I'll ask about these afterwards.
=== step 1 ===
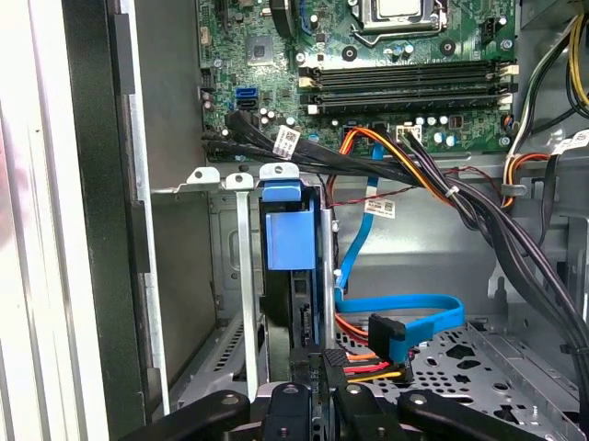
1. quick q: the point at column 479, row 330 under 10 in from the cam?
No.
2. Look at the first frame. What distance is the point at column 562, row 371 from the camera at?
9.4 in.
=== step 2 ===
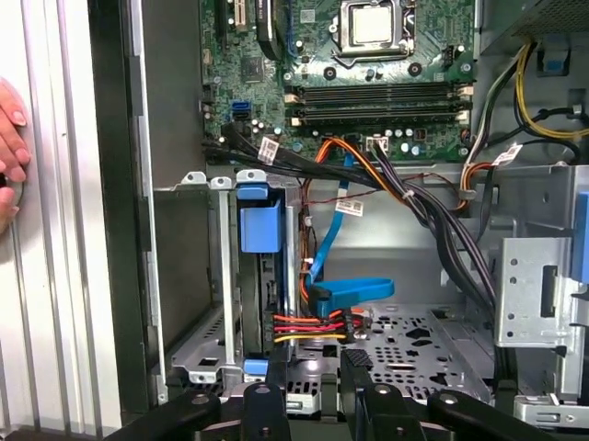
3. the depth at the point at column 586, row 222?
7.1 in.
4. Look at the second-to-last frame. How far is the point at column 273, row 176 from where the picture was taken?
6.3 in.
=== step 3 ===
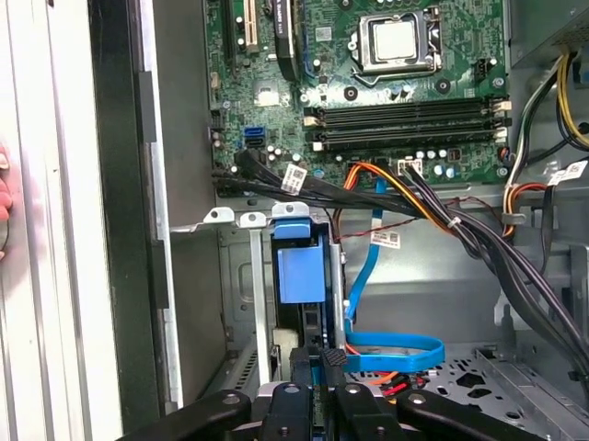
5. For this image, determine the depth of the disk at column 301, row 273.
6.8 in.
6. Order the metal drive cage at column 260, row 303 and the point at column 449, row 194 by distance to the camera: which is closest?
The metal drive cage at column 260, row 303.
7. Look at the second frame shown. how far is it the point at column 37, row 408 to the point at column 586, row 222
22.3 in.
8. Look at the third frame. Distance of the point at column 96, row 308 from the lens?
13.9 in.
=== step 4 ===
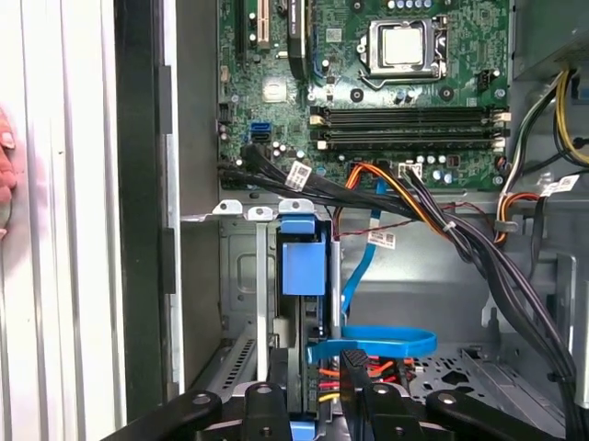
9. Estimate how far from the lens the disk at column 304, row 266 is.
7.2 in.
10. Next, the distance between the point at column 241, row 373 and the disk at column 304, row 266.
4.9 in.
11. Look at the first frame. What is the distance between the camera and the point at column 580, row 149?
8.2 in.
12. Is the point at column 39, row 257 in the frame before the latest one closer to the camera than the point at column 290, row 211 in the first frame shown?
No.
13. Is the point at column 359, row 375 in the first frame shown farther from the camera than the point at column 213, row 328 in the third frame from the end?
No.
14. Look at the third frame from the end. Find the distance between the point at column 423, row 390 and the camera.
9.1 in.
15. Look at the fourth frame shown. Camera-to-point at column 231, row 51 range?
12.5 in.
